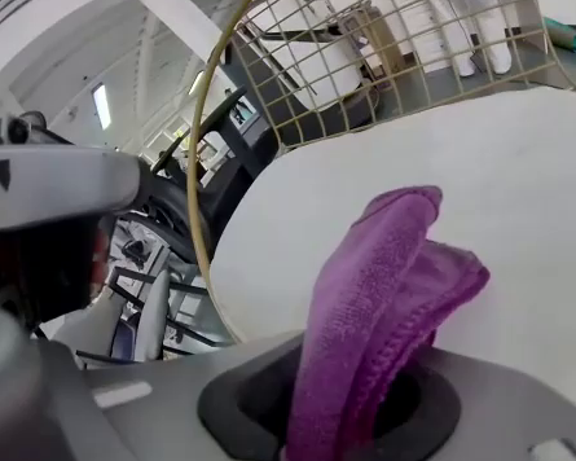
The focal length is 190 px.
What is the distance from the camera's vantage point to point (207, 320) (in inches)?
55.93

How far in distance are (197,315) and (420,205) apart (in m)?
1.86

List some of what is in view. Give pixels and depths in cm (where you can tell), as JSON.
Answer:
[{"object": "white seat", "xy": [563, 233]}, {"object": "purple cloth", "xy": [381, 286], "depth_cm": 6.1}]

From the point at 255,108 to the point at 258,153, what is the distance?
0.92 metres

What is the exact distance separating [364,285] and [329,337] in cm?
2.2

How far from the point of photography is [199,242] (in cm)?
26.0

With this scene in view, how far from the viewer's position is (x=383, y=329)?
58 mm

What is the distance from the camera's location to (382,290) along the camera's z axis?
0.198ft

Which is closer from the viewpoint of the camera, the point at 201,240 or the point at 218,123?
the point at 201,240

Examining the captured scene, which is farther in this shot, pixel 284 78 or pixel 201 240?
pixel 284 78

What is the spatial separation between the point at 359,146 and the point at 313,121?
1177 millimetres

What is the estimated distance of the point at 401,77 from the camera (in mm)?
1257

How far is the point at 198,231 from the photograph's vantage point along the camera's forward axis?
270 mm

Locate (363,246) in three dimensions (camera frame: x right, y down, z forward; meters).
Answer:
(0.030, 0.007, 0.074)

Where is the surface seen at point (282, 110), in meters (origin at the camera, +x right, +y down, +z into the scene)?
(-0.063, -0.811, 1.238)

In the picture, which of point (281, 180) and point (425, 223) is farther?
point (281, 180)

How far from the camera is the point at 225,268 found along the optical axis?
0.22 metres

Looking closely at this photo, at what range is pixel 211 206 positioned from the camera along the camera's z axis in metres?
0.62
